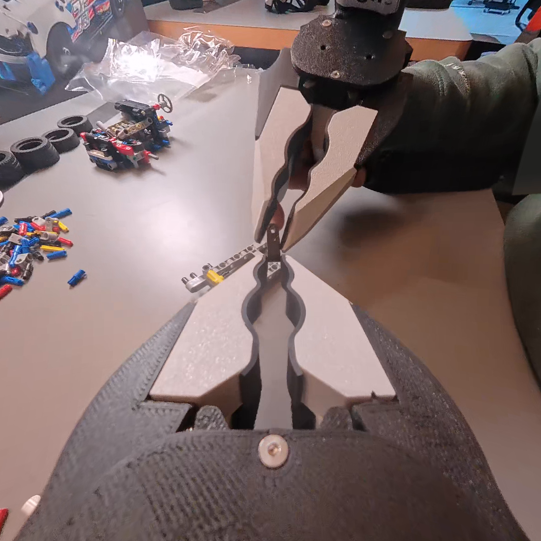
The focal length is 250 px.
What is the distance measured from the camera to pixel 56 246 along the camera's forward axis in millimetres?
250

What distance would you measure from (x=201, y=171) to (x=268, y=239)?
230 millimetres

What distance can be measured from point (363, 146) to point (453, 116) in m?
0.189

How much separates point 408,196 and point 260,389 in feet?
0.892

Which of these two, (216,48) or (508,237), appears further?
(216,48)

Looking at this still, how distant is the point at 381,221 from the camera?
270 mm

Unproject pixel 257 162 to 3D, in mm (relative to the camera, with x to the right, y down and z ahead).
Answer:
(-8, -68, 162)

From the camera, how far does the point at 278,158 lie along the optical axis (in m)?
0.158

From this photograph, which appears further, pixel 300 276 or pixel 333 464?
pixel 300 276

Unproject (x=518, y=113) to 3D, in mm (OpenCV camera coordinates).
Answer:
(260, -164, 262)

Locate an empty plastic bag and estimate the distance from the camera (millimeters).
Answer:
(145, 61), 447 millimeters

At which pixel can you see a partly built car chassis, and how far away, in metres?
[129,135], 0.332 metres

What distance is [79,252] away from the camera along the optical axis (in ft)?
0.814

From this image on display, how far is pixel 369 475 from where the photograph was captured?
0.045m

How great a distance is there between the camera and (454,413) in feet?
0.191

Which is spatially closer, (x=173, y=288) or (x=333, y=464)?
(x=333, y=464)

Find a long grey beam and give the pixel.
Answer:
[222,270]

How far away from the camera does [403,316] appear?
0.656 feet

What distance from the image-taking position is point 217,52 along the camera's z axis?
19.50 inches

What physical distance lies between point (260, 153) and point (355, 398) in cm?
14.7
